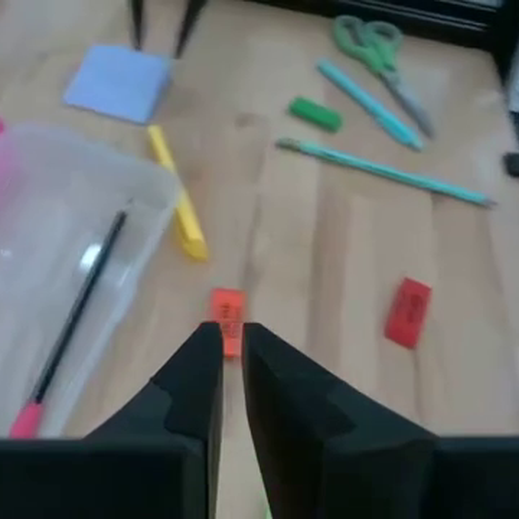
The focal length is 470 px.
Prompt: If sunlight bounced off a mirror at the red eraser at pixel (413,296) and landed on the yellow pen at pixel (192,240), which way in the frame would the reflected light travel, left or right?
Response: Left.

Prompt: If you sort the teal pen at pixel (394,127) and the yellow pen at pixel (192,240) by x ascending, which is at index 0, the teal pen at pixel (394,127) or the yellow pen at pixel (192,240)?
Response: The yellow pen.

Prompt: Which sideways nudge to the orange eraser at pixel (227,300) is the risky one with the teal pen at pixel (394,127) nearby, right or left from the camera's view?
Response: Right.

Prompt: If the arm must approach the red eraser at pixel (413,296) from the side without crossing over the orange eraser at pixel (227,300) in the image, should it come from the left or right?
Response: Right.

